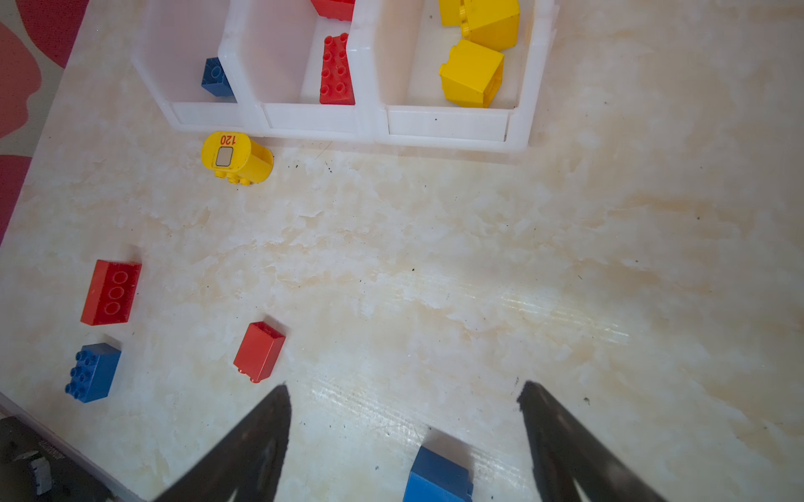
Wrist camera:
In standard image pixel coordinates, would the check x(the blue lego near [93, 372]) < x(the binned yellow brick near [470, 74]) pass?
yes

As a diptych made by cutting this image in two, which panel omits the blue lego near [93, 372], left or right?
right

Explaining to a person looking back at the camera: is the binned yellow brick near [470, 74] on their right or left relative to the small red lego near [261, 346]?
left

